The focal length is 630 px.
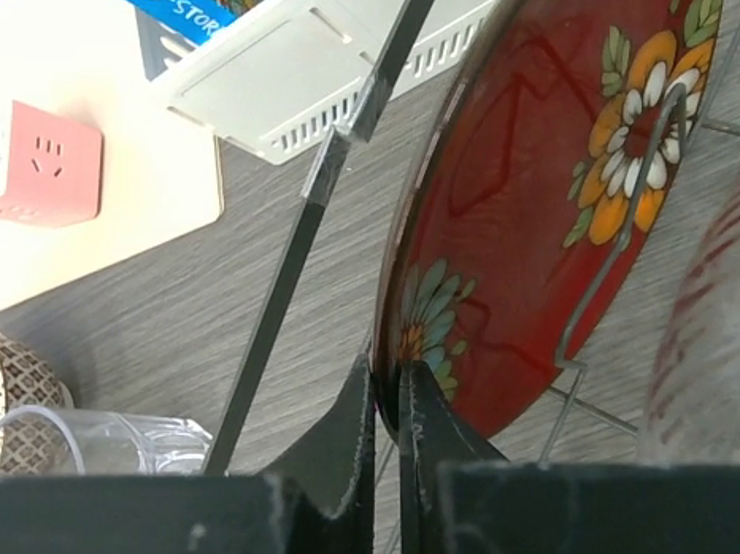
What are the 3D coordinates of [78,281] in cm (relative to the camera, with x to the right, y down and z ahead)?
(-18.9, 0.3, 41.6)

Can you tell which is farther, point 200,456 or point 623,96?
point 200,456

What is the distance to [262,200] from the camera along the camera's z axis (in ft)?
1.125

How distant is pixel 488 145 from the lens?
0.146m

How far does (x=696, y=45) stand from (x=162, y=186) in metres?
0.302

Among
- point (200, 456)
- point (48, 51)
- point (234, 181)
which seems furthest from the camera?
point (48, 51)

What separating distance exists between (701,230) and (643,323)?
40mm

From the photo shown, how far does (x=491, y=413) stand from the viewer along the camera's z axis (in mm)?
204

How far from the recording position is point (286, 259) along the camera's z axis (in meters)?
0.177

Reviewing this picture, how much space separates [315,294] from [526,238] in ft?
0.513

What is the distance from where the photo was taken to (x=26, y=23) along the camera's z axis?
0.478 meters

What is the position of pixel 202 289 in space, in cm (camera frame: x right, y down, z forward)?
(-9.3, 0.7, 35.5)

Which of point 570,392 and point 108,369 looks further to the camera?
point 108,369

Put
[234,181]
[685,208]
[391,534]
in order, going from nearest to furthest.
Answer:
1. [685,208]
2. [391,534]
3. [234,181]

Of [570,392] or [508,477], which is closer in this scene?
[508,477]

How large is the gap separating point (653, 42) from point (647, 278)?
3.81 inches

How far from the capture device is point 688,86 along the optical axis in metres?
0.191

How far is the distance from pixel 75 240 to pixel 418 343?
1.111 ft

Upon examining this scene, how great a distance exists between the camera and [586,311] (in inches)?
8.69

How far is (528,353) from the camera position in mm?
207

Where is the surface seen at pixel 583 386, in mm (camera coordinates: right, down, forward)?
(84, 43, 237)

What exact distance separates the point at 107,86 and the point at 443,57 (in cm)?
25.0

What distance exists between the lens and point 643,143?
0.628ft
